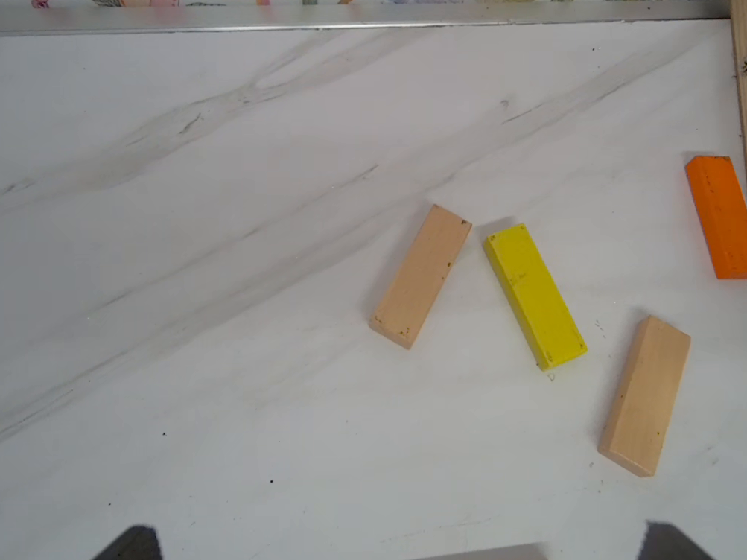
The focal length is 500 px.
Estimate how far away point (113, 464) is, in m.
0.271
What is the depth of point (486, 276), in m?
0.336
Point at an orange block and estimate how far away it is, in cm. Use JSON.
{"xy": [734, 251], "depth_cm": 34.8}
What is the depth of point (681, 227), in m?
0.367
